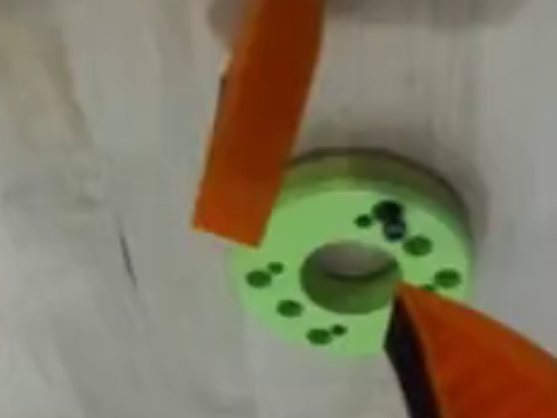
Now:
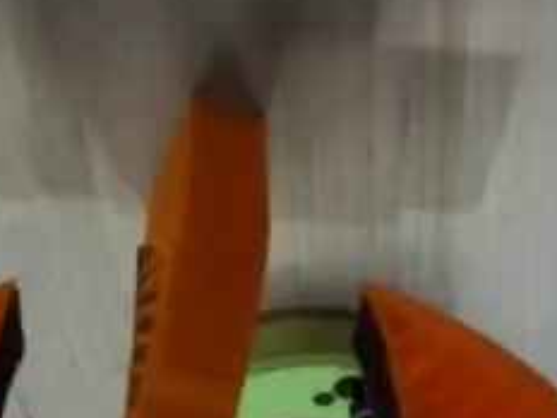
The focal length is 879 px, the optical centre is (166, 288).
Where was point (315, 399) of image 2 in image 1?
[356, 222]
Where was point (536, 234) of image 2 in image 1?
[549, 88]
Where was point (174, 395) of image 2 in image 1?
[236, 152]
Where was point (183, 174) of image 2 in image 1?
[259, 4]
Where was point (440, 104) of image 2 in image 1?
out of view
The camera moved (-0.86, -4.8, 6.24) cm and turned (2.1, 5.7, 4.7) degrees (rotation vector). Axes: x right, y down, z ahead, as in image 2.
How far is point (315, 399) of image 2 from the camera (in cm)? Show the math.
In image 1: (356, 222)
Lens distortion: small
Without the rotation = (356, 222) rotated by (-2.1, -5.7, -4.7) degrees = (261, 244)
Shift in y = 244 - 399 = -155 px
Pixels from centre = 244 - 288 = -44 px
Depth = (focal length * move down - pixels from centre * move ahead) / shift = (879 * (-4.8) - (-44) * 6.24) / (-155) = (-4219.2 - (-274.56)) / (-155) = -3944.64 / (-155) = 25.4 cm
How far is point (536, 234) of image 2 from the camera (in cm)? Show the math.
In image 1: (549, 88)
Lens distortion: small
Without the rotation = (549, 88) rotated by (-2.1, -5.7, -4.7) degrees = (431, 102)
Shift in y = 102 - 234 = -132 px
Pixels from centre = 102 - 288 = -186 px
Depth = (focal length * move down - pixels from centre * move ahead) / shift = (879 * (-4.8) - (-186) * 6.24) / (-132) = (-4219.2 - (-1160.64)) / (-132) = -3058.56 / (-132) = 23.2 cm
